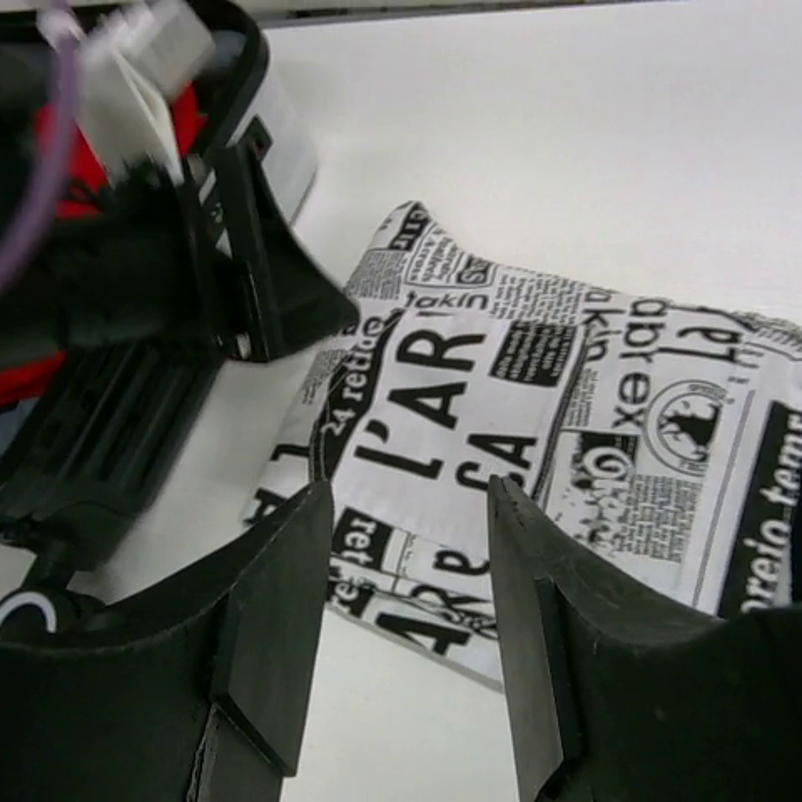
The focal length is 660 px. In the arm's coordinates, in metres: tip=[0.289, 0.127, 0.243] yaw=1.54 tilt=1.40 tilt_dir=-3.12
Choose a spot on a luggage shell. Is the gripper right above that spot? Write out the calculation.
Luggage shell: pixel (81, 453)
Going straight down, the gripper lands at: (558, 652)
Gap right in the image ≈ -0.250 m
Gap up in the image ≈ 0.109 m
Image right, in the arm's axes = (cos(yaw), sin(yaw)) = (cos(1.54), sin(1.54)) = (0.031, 1.000)
Image up, in the arm's axes = (-sin(yaw), cos(yaw)) = (-1.000, 0.031)
Move = gap right · image right + gap up · image up = -0.250 · (0.031, 1.000) + 0.109 · (-1.000, 0.031) = (-0.117, -0.247) m
New position = tip + move = (0.289, 0.127) + (-0.117, -0.247) = (0.172, -0.120) m
Length of the move = √((-0.117)² + (-0.247)²) = 0.273 m
Lined up (within 0.02 m)? 0.273 ≥ 0.02, so no
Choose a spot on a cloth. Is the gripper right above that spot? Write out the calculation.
Cloth: pixel (563, 370)
Going straight down, the gripper lands at: (558, 652)
Gap right in the image ≈ 0.024 m
Gap up in the image ≈ 0.143 m
Image right, in the arm's axes = (cos(yaw), sin(yaw)) = (cos(1.54), sin(1.54)) = (0.031, 1.000)
Image up, in the arm's axes = (-sin(yaw), cos(yaw)) = (-1.000, 0.031)
Move = gap right · image right + gap up · image up = 0.024 · (0.031, 1.000) + 0.143 · (-1.000, 0.031) = (-0.142, 0.028) m
New position = tip + move = (0.289, 0.127) + (-0.142, 0.028) = (0.147, 0.155) m
Length of the move = √((-0.142)² + 0.028²) = 0.145 m
Lined up (within 0.02 m)? 0.145 ≥ 0.02, so no
